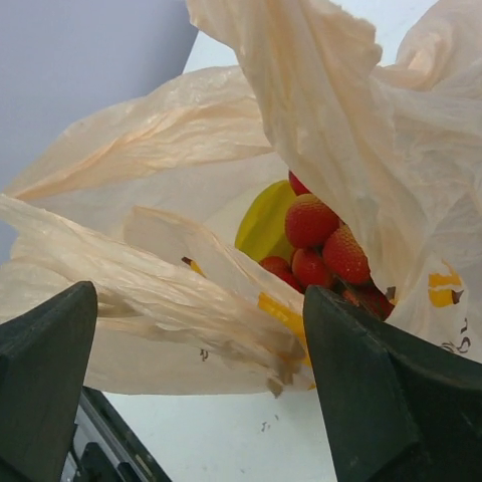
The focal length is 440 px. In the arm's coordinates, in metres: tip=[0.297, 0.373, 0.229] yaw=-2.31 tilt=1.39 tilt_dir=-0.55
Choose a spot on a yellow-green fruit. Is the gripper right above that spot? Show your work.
Yellow-green fruit: at (263, 223)
Going straight down, the gripper lands at: (220, 300)
Error right in the image ~ -0.094 m (measured in the arm's xy plane; from this camera angle, the point appears right of the landing spot)
Error up in the image ~ 0.118 m
Image right, in the arm's axes = (cos(yaw), sin(yaw)) = (cos(-2.31), sin(-2.31)) = (-0.674, -0.739)
Image up, in the arm's axes = (-sin(yaw), cos(yaw)) = (0.739, -0.674)
Move = error right * image right + error up * image up = -0.094 * (-0.674, -0.739) + 0.118 * (0.739, -0.674) = (0.151, -0.010) m
Goal = tip + move = (0.297, 0.373) + (0.151, -0.010) = (0.448, 0.363) m
Length of the move = sqrt(0.151**2 + (-0.010)**2) = 0.151 m
Lined up (within 0.02 m)? 0.151 >= 0.02, so no
